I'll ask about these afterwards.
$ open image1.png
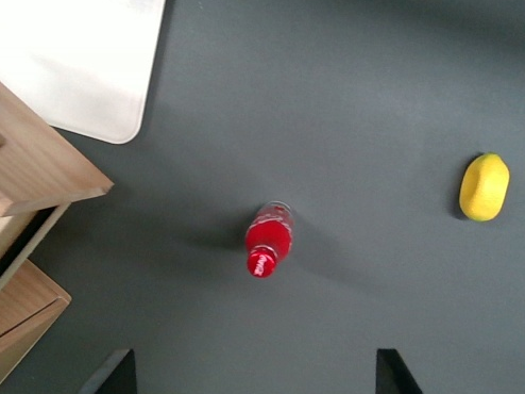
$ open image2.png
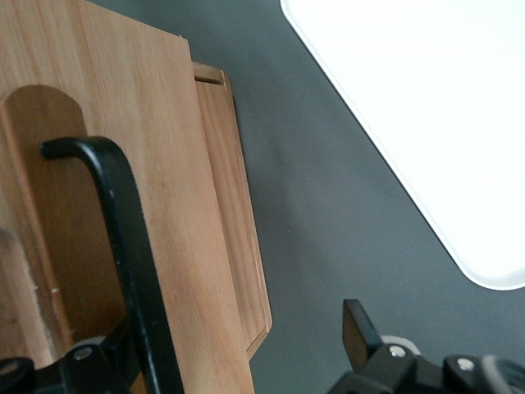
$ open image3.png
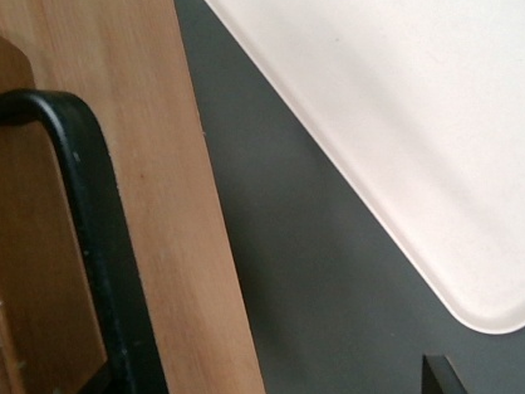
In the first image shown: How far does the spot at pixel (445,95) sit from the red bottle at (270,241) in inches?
12.0in

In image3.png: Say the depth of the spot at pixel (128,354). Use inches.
4.9in

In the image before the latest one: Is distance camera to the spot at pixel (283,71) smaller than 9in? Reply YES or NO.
NO

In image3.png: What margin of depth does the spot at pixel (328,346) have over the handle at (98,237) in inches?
11.4in

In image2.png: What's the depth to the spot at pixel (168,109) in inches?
7.8in

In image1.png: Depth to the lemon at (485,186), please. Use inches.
19.2in

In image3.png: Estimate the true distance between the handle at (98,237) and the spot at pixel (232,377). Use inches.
4.5in

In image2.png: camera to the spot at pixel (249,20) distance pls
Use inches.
14.2in

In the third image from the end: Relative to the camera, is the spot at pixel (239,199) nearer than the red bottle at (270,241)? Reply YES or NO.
NO

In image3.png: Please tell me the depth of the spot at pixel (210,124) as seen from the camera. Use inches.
17.2in

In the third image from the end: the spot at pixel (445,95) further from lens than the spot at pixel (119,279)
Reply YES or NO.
NO

